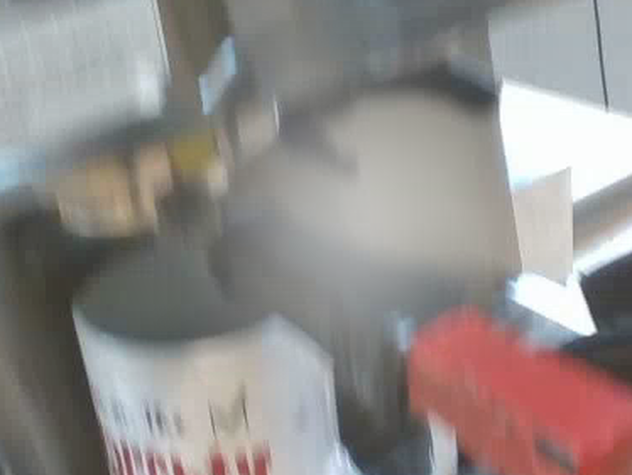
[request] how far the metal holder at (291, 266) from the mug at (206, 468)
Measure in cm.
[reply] 10.6 cm
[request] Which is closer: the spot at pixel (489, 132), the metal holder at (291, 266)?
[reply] The metal holder at (291, 266)
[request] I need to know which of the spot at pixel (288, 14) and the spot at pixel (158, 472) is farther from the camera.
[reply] The spot at pixel (158, 472)
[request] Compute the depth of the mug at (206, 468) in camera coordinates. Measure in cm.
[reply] 31.9 cm
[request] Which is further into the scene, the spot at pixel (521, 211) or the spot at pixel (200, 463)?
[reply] The spot at pixel (521, 211)
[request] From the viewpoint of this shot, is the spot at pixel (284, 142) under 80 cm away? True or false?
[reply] True
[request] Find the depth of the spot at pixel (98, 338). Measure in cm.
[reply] 31.4 cm
